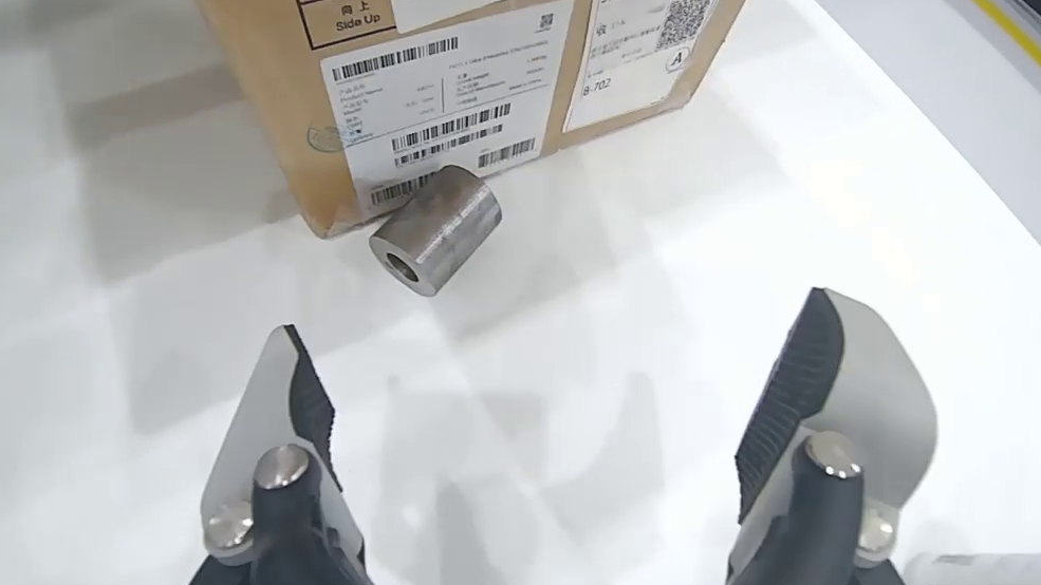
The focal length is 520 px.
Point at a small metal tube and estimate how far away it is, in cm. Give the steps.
Pixel: (434, 230)
Endpoints: (393, 275), (484, 182)
Apparent size = √((484 - 393)² + (275 - 182)²) = 130 px
True size ≈ 5.7 cm
Distance = focal length · true size / apparent size = 520 · 5.7 / 130 = 22.8 cm
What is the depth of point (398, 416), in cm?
21.7
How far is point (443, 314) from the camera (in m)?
0.237
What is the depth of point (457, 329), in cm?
23.5
